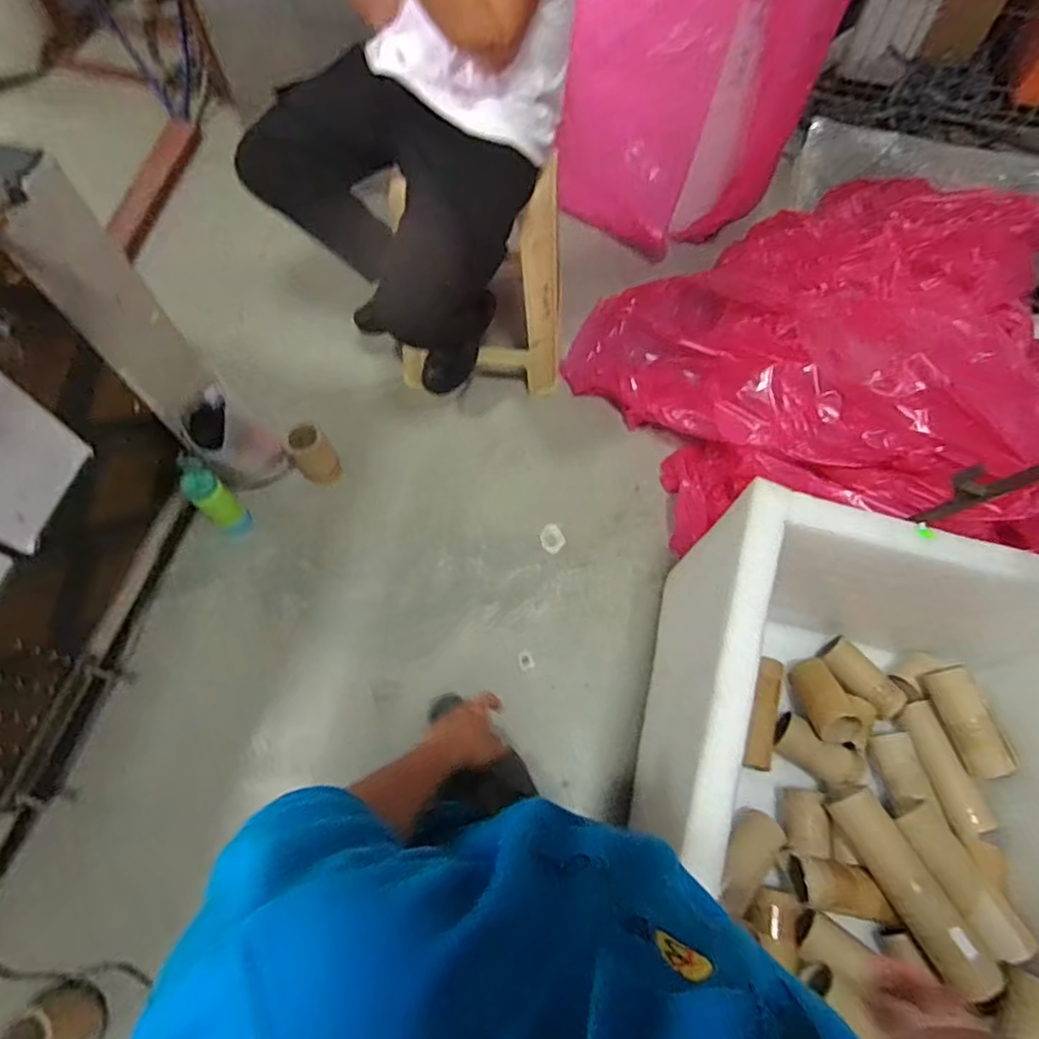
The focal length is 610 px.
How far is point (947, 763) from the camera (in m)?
1.141
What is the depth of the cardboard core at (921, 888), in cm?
101.5
